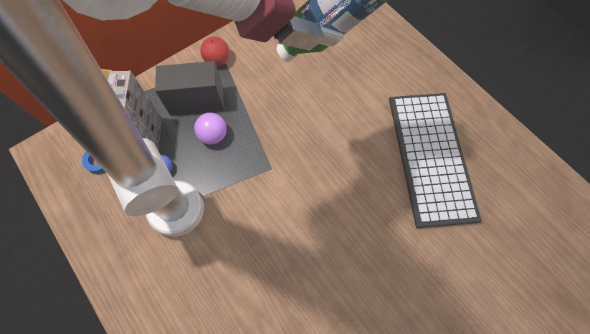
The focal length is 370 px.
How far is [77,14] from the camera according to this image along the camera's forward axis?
100.4 cm

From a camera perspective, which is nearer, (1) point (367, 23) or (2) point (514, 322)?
(2) point (514, 322)

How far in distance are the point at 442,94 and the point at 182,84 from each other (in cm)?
57.3

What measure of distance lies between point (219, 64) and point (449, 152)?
551 mm

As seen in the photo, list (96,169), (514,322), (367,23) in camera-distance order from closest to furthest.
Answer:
(514,322), (96,169), (367,23)

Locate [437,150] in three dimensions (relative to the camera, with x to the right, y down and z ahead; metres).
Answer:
(0.306, -0.036, 0.790)

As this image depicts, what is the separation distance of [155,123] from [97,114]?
433 mm

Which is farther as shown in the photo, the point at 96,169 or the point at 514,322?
the point at 96,169

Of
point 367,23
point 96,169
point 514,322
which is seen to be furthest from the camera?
point 367,23

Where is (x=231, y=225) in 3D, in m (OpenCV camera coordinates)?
(-0.128, 0.117, 0.741)

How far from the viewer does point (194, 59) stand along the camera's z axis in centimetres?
88.8

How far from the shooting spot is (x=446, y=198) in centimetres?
74.7

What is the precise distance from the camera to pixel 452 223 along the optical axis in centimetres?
73.3

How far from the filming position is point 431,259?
71.9cm

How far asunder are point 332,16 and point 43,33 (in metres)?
0.31

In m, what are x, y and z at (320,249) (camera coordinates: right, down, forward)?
(0.051, 0.163, 0.725)

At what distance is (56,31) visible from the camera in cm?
27.8

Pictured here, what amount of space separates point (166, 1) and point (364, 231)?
3.078 feet

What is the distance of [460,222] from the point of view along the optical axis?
733 millimetres

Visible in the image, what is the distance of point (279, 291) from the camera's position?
2.282ft

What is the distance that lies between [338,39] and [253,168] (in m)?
0.38

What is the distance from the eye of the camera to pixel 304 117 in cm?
83.2
